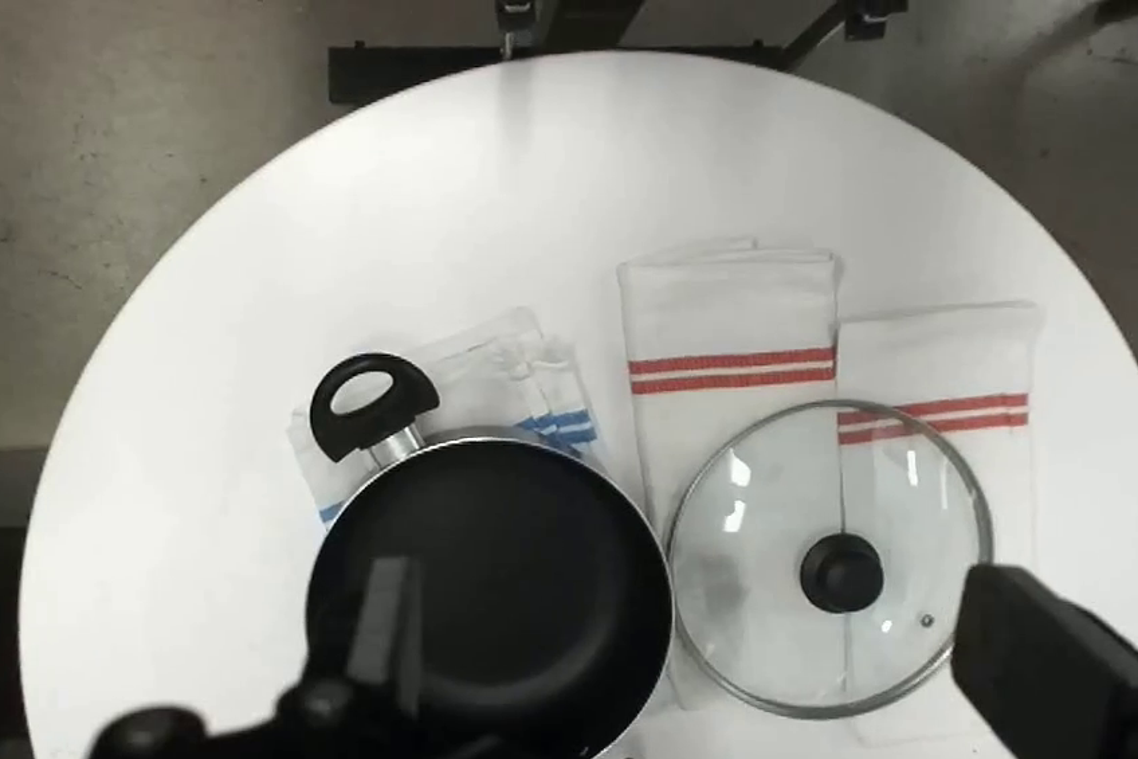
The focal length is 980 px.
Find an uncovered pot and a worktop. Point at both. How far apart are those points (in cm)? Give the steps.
Uncovered pot: pixel (511, 579), depth ≈ 75.3 cm
Worktop: pixel (216, 405), depth ≈ 74.2 cm
Offset across the image ≈ 25.9 cm
Depth offset = 75.3 − 74.2 = 1.1 cm
Distance = √(offset across the image² + depth offset²) = √(25.9² + 1.1²) = 25.9 cm
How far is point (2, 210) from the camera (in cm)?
146.4
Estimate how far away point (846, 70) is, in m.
1.458
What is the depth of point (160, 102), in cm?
143.6
